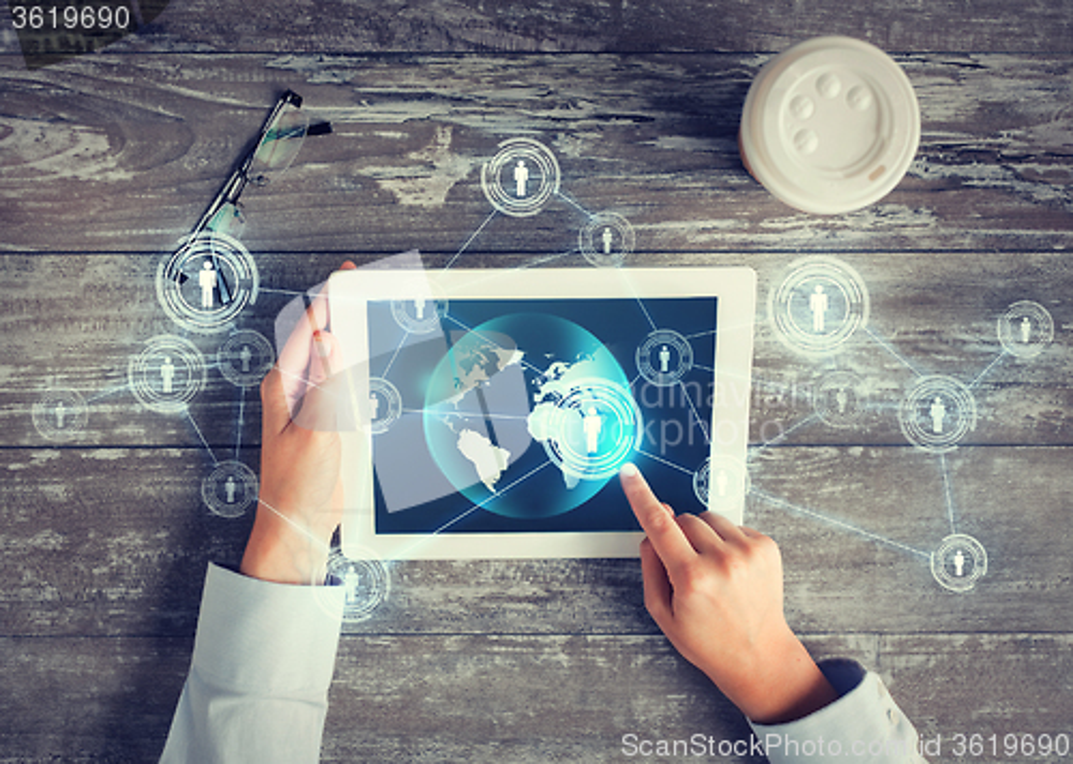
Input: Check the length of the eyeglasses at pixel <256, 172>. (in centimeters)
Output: 12.8 cm or so.
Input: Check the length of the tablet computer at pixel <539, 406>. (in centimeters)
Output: 23.9 cm or so.
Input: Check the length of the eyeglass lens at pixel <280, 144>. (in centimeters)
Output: 4.9 cm or so.
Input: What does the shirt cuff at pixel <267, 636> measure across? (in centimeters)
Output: Something like 8.1 cm.
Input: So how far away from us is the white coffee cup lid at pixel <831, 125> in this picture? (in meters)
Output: About 0.420 m from the camera.
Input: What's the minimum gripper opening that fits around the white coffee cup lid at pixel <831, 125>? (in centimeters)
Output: Probably around 9.2 cm.
